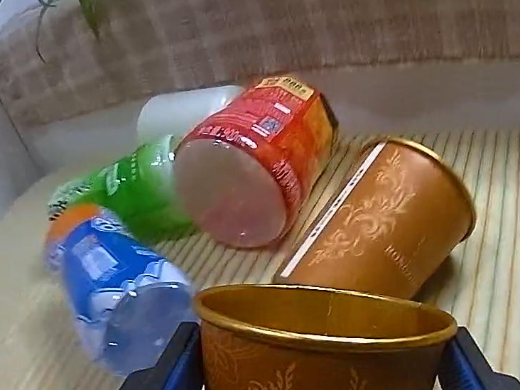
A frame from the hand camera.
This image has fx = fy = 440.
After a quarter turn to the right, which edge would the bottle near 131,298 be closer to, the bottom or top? top
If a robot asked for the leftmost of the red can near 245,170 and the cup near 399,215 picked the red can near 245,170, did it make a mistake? no
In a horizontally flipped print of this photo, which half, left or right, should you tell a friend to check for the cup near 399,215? left
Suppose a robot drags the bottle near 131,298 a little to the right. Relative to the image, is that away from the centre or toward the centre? toward the centre
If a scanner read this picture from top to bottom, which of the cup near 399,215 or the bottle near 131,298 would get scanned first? the cup
